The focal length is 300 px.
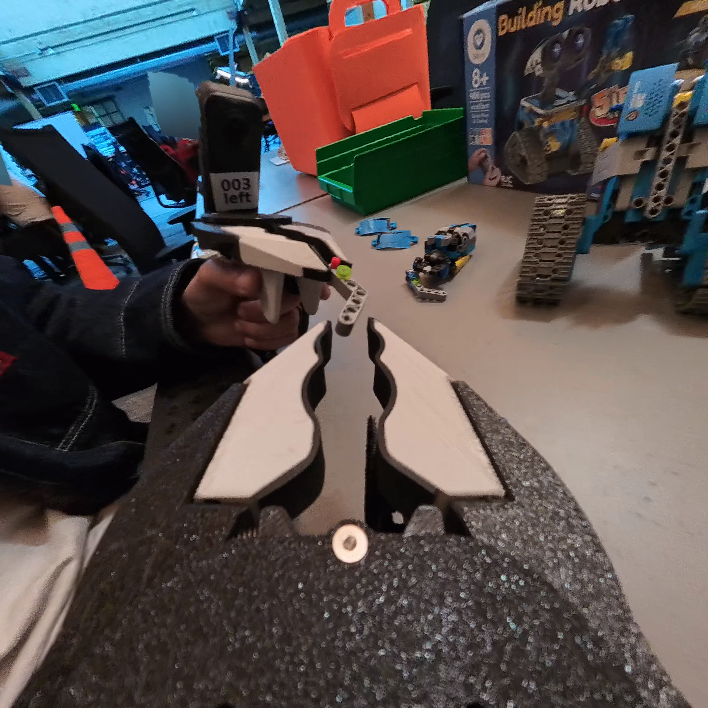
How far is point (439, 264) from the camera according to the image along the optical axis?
33.6 centimetres

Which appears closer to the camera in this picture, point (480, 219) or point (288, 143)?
point (480, 219)

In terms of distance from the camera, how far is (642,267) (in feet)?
0.96

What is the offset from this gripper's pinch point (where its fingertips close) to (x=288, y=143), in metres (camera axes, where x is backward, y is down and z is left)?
(-0.739, -0.616, 0.196)

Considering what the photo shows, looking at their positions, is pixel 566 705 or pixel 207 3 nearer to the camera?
pixel 566 705

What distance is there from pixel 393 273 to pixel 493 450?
34.9 cm

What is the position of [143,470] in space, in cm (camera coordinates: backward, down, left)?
(-22.6, 8.9, 16.0)

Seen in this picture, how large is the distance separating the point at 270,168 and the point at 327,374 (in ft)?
4.08

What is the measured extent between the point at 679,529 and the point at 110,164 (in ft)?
15.56

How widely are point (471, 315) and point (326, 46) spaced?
25.74 inches

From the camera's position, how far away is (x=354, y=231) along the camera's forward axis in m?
0.53

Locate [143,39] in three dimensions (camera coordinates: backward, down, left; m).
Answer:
(-4.526, -4.796, 3.206)

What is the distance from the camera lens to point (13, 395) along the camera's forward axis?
0.23 meters

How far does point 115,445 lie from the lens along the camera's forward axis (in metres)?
0.25

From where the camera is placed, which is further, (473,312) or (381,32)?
(381,32)

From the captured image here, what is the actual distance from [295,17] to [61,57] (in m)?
3.60

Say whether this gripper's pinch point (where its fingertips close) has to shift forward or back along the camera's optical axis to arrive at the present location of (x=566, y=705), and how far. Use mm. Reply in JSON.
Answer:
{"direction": "back", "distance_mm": 116}

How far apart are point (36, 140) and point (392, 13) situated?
1065mm

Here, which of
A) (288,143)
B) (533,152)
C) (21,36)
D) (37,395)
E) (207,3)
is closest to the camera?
(37,395)

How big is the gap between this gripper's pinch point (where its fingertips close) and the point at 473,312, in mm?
197

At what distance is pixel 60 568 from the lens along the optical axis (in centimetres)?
21.0

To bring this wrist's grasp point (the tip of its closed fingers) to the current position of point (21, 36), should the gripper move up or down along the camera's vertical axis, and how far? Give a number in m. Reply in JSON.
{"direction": "up", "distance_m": 4.247}

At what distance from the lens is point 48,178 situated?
2.727ft

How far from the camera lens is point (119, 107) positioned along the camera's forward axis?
478.1cm

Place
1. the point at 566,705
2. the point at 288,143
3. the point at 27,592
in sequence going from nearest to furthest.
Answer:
the point at 566,705, the point at 27,592, the point at 288,143

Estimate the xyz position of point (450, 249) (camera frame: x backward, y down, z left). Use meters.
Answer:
(-0.338, -0.119, -0.110)

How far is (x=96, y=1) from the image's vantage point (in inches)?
160.96
